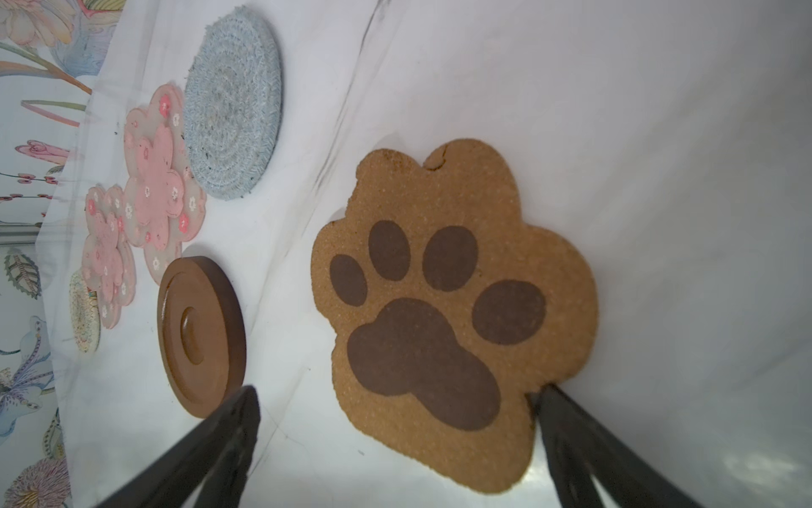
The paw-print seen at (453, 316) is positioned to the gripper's right.
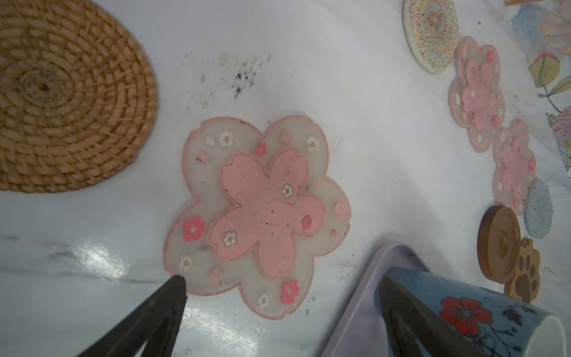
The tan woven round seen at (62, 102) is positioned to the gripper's left.
